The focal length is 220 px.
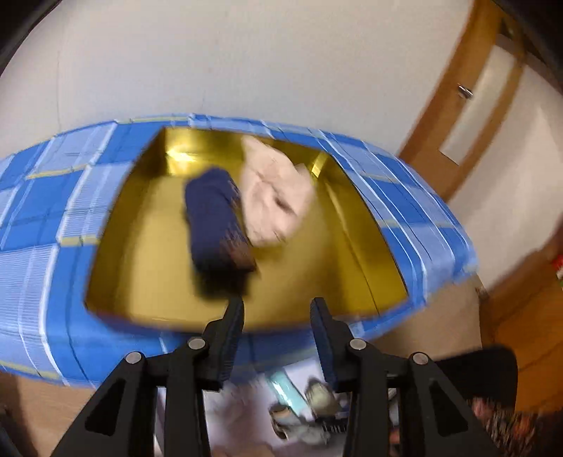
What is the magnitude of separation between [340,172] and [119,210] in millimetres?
299

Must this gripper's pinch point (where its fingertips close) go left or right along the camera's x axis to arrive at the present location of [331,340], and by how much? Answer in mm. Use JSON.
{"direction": "right", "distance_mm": 23}

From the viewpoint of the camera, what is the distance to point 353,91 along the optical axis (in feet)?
1.51

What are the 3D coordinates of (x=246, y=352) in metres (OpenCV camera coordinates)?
(-0.028, 0.097, 0.176)

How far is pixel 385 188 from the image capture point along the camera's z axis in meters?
0.44

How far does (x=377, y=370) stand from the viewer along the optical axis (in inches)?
2.32

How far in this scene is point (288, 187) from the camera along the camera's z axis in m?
0.21

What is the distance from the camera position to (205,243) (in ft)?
0.58

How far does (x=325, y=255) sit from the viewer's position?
259 millimetres

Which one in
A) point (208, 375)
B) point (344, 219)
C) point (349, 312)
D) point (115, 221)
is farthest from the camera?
point (344, 219)

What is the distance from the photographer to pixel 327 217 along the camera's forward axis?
303 mm

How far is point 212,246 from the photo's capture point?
175 millimetres

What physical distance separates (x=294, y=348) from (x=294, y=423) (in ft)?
0.69

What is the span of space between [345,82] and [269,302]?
57.0 cm

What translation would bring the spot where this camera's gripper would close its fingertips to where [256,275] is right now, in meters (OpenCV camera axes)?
(-0.020, -0.004, 0.085)

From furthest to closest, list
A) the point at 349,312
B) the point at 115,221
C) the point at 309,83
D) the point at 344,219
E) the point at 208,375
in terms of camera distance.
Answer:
the point at 309,83
the point at 344,219
the point at 349,312
the point at 115,221
the point at 208,375

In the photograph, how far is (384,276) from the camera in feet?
0.72

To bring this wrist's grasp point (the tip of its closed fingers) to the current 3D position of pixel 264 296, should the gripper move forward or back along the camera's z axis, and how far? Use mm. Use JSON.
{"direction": "forward", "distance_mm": 74}

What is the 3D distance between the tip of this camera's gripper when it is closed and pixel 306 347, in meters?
0.10

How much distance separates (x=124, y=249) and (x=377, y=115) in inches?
28.68

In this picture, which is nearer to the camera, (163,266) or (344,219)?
(163,266)

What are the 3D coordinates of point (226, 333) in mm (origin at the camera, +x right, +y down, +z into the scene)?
(-21, 38, 84)

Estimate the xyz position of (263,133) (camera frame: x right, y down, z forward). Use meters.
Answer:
(-0.029, -0.238, 0.420)

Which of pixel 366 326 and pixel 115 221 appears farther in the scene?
pixel 366 326

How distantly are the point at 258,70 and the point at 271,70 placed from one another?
0.104 ft

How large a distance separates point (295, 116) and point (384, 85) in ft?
1.00
